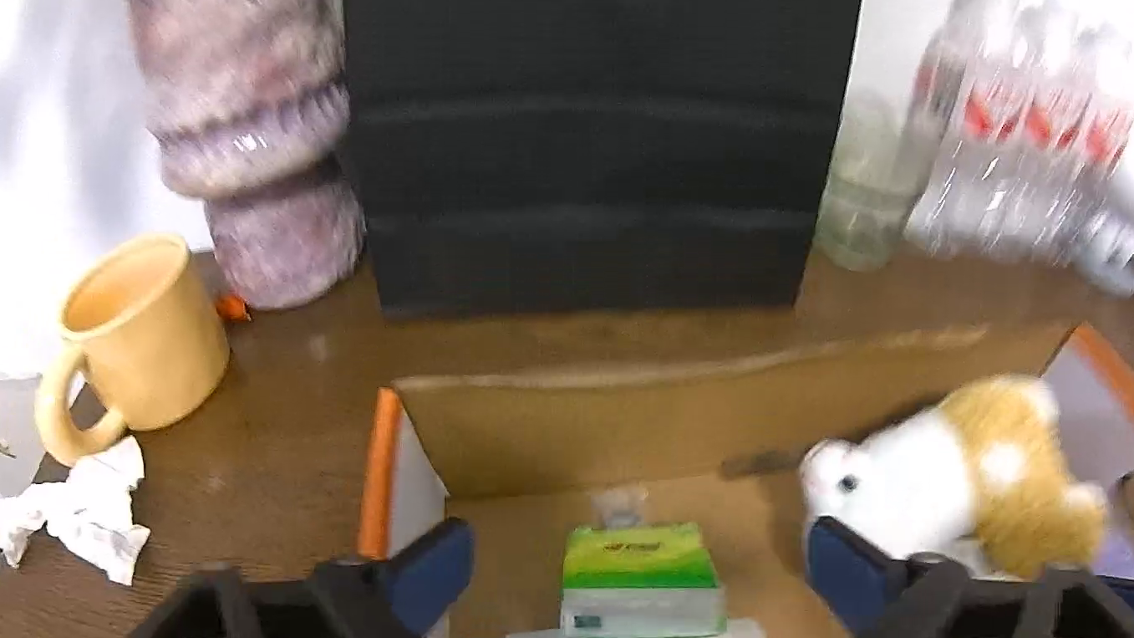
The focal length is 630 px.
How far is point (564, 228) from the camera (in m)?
0.331
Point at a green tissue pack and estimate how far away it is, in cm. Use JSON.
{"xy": [642, 580], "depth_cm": 18.0}
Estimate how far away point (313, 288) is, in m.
0.357
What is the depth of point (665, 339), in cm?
35.7
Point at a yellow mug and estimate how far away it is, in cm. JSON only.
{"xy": [140, 324], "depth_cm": 24.1}
